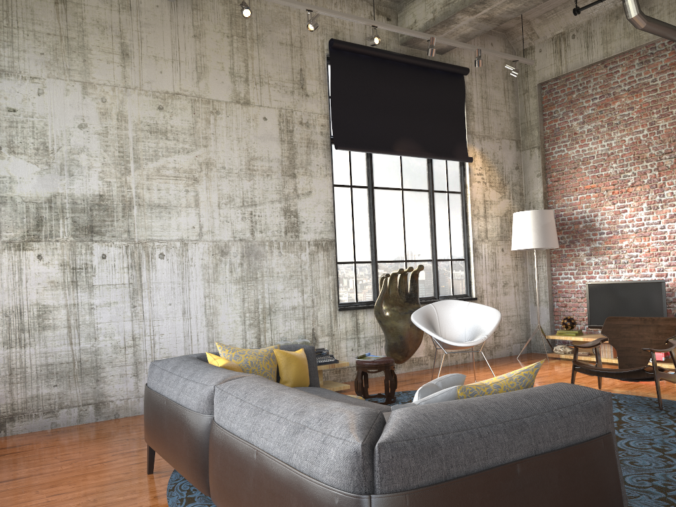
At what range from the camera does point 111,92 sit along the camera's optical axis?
622 cm

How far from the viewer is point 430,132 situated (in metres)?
8.62

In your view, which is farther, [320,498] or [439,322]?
[439,322]

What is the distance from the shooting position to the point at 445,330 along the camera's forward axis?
23.2 ft

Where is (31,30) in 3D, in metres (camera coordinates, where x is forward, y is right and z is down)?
(5.82, -3.05, -2.41)

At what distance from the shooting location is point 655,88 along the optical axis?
26.0ft

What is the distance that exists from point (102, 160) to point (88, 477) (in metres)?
3.36

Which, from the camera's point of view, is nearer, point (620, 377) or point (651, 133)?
point (620, 377)

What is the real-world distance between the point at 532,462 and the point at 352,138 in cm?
629

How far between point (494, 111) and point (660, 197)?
284cm

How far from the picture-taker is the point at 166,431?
3.51 meters

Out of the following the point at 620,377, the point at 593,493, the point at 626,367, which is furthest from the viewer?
the point at 626,367

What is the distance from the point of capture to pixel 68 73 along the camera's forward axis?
6.00 metres

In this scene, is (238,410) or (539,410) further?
(238,410)

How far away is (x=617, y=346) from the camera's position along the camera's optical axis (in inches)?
245

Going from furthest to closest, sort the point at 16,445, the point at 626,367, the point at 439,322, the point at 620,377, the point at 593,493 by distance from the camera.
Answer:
the point at 439,322
the point at 626,367
the point at 620,377
the point at 16,445
the point at 593,493

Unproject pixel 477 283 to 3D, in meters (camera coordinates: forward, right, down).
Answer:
(9.05, 2.16, 0.17)

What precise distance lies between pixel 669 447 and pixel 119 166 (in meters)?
5.66

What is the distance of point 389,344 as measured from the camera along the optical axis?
743 cm

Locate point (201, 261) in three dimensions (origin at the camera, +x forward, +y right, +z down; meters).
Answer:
(6.68, -1.56, -0.12)

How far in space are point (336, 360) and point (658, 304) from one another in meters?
4.37

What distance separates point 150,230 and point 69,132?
4.13 feet

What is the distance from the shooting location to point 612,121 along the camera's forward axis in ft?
27.8
